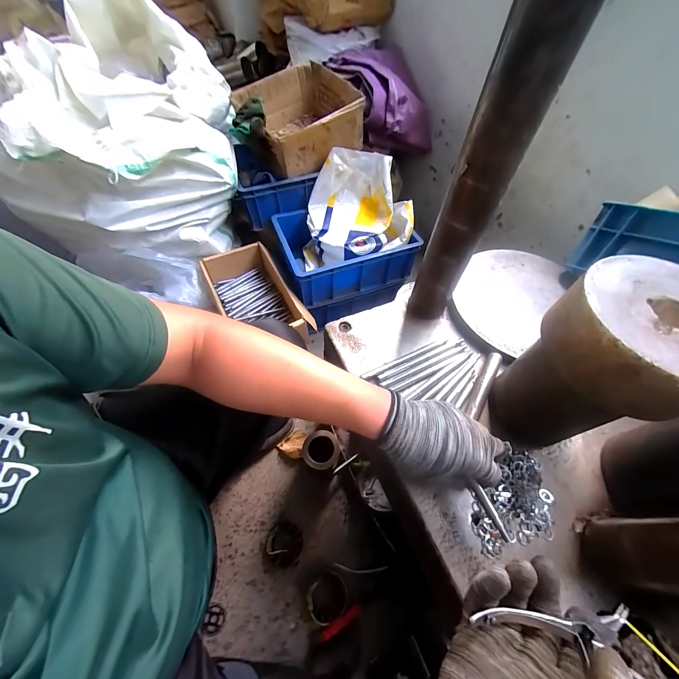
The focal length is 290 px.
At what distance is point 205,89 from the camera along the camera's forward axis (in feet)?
2.67

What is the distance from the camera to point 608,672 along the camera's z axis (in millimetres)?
183

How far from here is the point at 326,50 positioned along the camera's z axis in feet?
3.42

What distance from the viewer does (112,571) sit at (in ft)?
0.83

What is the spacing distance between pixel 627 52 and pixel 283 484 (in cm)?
118.4

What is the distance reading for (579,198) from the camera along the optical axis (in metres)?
0.77

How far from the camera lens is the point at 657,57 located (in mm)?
547

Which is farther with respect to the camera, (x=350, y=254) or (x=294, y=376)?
(x=350, y=254)

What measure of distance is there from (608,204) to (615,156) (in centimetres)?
32.4

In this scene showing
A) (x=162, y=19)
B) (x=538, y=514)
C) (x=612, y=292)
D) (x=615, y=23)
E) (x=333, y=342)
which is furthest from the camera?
(x=162, y=19)

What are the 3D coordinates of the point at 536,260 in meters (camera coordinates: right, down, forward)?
(0.385, -0.155, 0.575)

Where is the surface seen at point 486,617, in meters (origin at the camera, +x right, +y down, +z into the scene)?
(0.115, 0.218, 0.231)

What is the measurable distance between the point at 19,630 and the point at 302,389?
0.25m

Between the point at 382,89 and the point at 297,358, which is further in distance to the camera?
the point at 382,89

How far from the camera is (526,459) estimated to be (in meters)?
0.39

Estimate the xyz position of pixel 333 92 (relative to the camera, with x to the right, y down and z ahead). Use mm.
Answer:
(-19, -751, 893)

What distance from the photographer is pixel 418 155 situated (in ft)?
3.72

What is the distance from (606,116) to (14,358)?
106.3cm

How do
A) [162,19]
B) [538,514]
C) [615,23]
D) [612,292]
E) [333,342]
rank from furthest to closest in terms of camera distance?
1. [162,19]
2. [615,23]
3. [333,342]
4. [538,514]
5. [612,292]

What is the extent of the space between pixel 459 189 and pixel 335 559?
77.6 cm

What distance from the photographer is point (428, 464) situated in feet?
1.03

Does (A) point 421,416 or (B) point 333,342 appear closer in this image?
(A) point 421,416

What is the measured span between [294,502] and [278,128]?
118.3 centimetres
